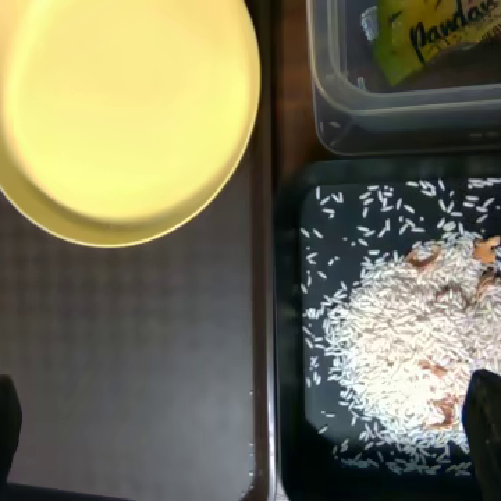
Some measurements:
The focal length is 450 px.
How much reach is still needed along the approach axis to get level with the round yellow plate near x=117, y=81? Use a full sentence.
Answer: The approach depth from the fingertips to the round yellow plate near x=117, y=81 is about 22.7 cm.
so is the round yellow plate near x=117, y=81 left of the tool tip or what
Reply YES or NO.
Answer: YES.
